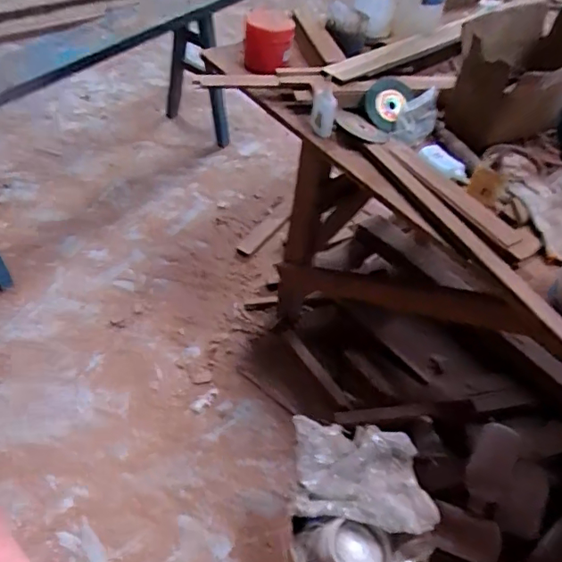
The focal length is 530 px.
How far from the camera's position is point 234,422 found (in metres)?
1.324

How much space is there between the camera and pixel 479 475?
47.93 inches

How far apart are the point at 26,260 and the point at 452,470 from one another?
1.288m

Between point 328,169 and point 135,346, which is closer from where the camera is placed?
point 328,169

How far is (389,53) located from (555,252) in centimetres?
53.2

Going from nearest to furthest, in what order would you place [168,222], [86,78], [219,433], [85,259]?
[219,433], [85,259], [168,222], [86,78]

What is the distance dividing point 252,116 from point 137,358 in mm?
1051

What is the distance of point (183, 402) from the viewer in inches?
52.74

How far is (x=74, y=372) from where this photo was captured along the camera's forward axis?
1.378m

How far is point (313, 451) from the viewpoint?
3.066 ft

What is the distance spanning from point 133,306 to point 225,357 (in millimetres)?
315

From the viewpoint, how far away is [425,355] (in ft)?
5.012

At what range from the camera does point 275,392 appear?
1.376 m

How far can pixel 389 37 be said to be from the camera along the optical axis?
46.52 inches

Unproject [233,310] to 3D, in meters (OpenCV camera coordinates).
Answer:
(-0.139, 0.087, 1.537)

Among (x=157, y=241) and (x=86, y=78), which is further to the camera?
(x=86, y=78)

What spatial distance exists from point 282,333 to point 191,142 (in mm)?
901

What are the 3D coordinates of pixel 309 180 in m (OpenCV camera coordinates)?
(0.062, -0.220, 1.157)

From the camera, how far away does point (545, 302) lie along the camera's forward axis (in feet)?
2.444

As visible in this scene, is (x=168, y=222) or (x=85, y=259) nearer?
(x=85, y=259)

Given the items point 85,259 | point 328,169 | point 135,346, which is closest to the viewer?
point 328,169

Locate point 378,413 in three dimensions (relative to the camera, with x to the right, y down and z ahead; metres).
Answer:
(0.245, 0.332, 1.323)

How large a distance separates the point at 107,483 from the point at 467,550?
2.655 feet
